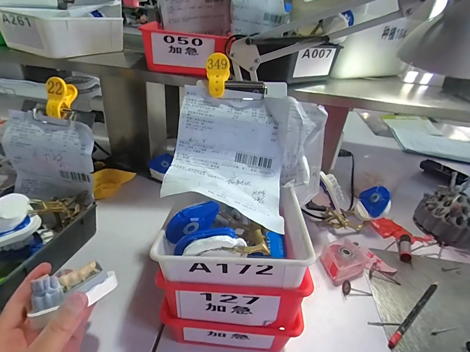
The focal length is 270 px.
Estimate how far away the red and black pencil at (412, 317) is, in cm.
38.5
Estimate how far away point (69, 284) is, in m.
0.249
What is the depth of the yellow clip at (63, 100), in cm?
40.4
